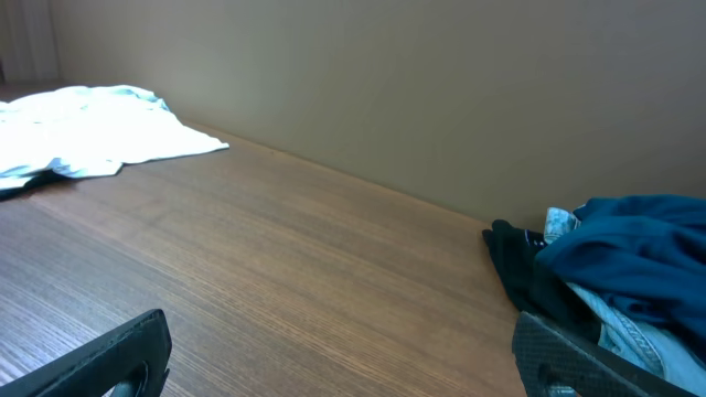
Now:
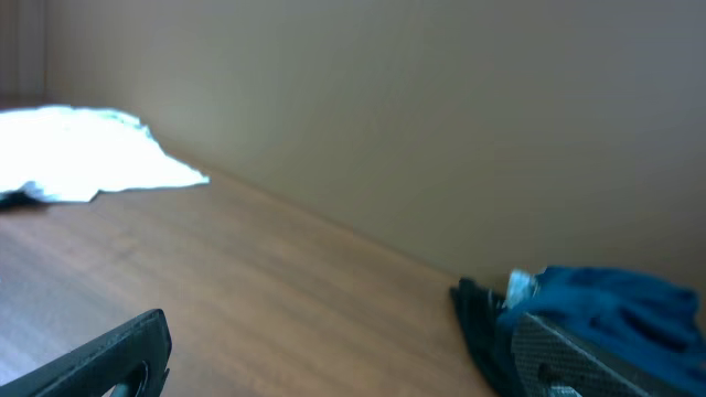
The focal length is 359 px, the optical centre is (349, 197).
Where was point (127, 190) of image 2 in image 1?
[149, 160]
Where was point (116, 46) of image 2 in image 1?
[119, 19]
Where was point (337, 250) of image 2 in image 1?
[363, 203]
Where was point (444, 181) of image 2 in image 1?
[469, 121]
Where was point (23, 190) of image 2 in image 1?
[51, 167]
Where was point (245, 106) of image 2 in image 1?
[255, 65]
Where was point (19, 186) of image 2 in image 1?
[46, 164]
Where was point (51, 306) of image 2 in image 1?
[90, 272]
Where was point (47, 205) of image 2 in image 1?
[76, 181]
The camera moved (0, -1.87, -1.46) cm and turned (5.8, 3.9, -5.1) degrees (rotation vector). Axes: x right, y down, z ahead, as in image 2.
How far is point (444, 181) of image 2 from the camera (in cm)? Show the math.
Same point in image 1: (469, 121)
Lens distortion: small
Without the rotation = (469, 121) rotated by (-5.8, -3.9, 5.1) degrees = (445, 169)
Parallax in y = 169 − 181 = -12 px
Pixels from centre = 169 − 197 = -28 px
Depth = (focal length × move down − pixels from centre × move ahead) ÷ parallax = (359 × (-1.87) − (-28) × (-1.46)) ÷ (-12) = (-671.33 − 40.88) ÷ (-12) = -712.21 ÷ (-12) = 59.4 cm
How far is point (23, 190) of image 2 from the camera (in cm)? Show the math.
Same point in image 1: (51, 167)
Lens distortion: small
Without the rotation = (51, 167) rotated by (-5.8, -3.9, 5.1) degrees = (12, 174)
Parallax in y = 174 − 190 = -16 px
Pixels from centre = 174 − 197 = -23 px
Depth = (focal length × move down − pixels from centre × move ahead) ÷ parallax = (359 × (-1.87) − (-23) × (-1.46)) ÷ (-16) = (-671.33 − 33.58) ÷ (-16) = -704.91 ÷ (-16) = 44.1 cm
